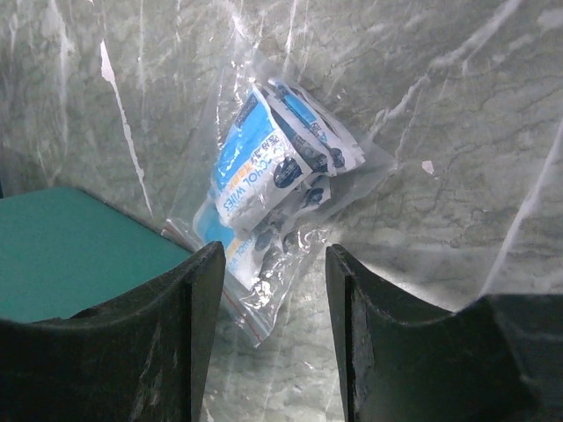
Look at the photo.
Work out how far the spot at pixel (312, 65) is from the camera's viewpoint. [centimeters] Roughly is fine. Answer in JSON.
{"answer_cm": 14}

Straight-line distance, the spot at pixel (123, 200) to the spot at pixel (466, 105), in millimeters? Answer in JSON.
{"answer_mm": 199}

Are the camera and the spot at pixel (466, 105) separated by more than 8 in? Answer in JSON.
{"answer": false}

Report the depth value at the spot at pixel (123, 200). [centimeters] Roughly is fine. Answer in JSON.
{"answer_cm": 22}

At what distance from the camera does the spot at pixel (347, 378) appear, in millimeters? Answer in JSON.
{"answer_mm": 97}

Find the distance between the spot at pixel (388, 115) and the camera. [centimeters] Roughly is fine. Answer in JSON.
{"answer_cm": 13}

